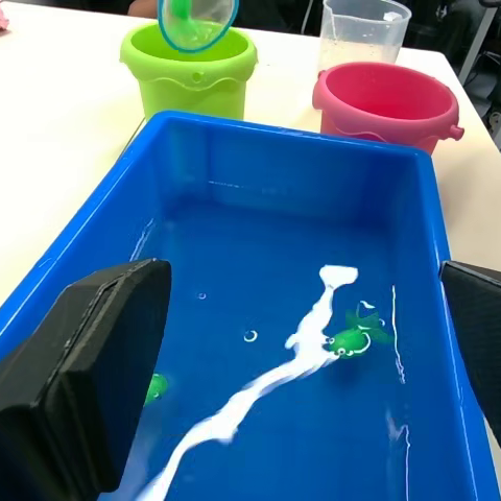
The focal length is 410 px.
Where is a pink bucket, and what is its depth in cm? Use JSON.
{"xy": [371, 93], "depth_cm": 37.3}
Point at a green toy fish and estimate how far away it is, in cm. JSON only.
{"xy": [352, 341], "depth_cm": 22.3}
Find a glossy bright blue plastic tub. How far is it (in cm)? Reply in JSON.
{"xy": [249, 206], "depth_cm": 30.0}
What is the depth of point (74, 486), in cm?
6.1
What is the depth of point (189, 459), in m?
0.178
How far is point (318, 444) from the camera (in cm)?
19.0
